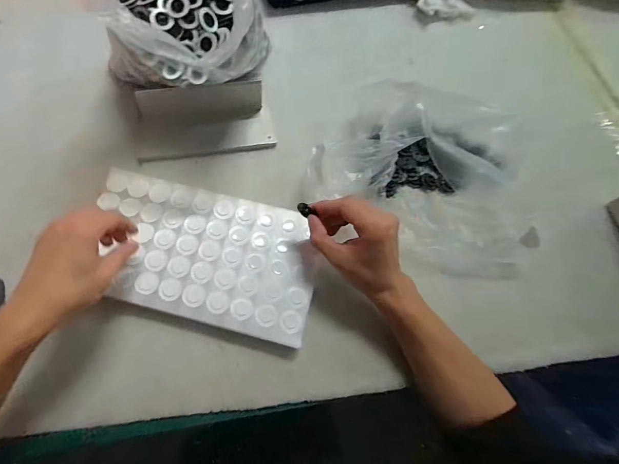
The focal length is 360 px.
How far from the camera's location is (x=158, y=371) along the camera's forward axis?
392 millimetres

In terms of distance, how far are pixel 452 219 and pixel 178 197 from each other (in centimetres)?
36.2

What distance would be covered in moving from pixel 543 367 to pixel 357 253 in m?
0.266

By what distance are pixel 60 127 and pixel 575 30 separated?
0.876 m

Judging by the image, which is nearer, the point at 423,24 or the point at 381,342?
the point at 381,342

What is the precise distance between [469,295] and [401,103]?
0.266 metres

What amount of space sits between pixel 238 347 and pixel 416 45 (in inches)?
22.40

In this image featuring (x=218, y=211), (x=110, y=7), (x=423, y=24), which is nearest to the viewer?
(x=110, y=7)

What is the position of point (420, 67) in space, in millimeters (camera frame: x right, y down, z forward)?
(183, -278, 639)

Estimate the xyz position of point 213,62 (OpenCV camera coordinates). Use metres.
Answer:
(-0.091, -0.158, 0.331)

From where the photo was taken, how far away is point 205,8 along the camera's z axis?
0.418 m

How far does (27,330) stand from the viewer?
26.7 cm

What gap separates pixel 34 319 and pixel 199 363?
179 mm

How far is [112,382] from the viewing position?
37.7cm

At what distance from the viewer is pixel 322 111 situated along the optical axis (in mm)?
551

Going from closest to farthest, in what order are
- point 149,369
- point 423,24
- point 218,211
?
point 149,369 → point 218,211 → point 423,24

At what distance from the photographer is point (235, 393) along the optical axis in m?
0.395

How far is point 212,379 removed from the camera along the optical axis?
39.6cm

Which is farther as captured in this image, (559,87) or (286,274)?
(559,87)

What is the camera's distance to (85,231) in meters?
0.307

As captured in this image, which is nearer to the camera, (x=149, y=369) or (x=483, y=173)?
(x=149, y=369)

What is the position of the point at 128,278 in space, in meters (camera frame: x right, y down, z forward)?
(-0.211, 0.055, 0.400)

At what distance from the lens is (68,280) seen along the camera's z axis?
29.0 cm
